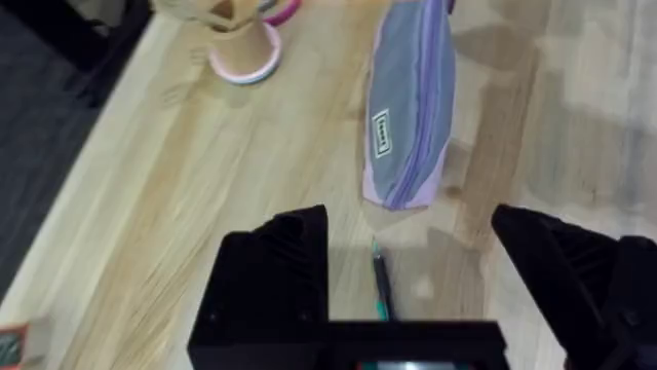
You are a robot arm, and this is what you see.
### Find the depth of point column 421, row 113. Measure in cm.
29.3

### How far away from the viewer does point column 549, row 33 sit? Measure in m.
0.414

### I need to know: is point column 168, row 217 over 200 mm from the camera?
yes

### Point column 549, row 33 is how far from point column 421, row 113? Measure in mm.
240

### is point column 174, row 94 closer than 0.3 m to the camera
no

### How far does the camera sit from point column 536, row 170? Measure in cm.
37.1

